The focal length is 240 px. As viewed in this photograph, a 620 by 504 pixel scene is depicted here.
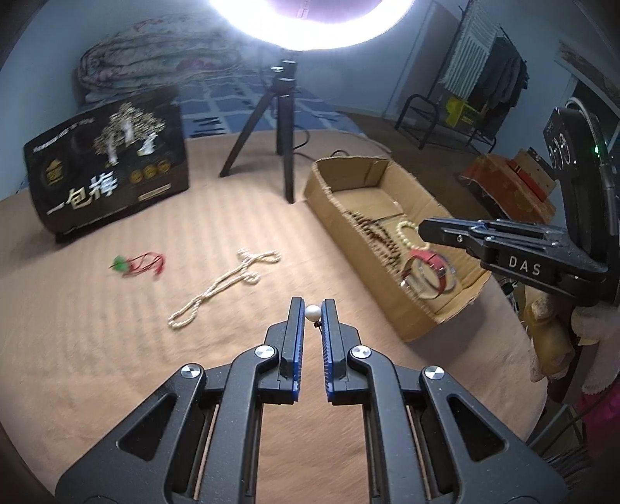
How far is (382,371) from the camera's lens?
0.067m

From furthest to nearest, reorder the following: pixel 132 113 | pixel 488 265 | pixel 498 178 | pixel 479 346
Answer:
1. pixel 498 178
2. pixel 479 346
3. pixel 132 113
4. pixel 488 265

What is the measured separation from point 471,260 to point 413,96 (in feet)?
5.825

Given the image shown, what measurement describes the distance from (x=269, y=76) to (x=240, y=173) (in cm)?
89.7

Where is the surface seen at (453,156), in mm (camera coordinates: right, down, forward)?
(1333, -826, 1823)

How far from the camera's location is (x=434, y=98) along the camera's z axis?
5.841 ft

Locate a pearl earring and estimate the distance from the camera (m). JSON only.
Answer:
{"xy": [312, 313], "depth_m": 0.112}

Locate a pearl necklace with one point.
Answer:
(223, 285)

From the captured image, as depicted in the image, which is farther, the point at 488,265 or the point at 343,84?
the point at 343,84

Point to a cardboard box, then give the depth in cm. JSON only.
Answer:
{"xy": [346, 220], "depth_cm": 26.3}

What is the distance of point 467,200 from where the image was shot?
4.252ft

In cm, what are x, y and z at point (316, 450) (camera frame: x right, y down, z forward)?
(0.5, 18.1, 15.2)

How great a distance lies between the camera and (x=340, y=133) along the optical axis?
1.835 ft

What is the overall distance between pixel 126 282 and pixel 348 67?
1.884 m

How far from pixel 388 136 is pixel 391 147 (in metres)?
0.206

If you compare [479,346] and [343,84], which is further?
[343,84]

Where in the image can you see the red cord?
[145,264]

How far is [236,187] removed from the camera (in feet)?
1.114

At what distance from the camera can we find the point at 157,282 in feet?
0.709

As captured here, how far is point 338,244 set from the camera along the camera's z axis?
1.001 feet

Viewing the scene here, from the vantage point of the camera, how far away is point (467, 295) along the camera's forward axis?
25.6cm
